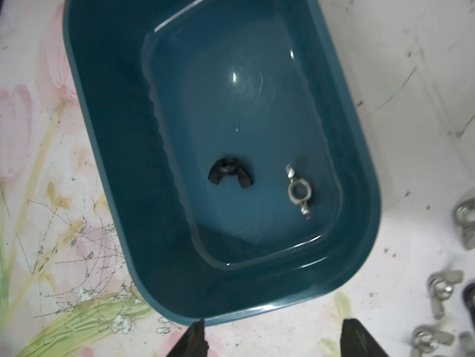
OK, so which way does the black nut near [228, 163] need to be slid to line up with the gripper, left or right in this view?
right
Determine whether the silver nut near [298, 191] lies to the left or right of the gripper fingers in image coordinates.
right
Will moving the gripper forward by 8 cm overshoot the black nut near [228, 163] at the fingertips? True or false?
False
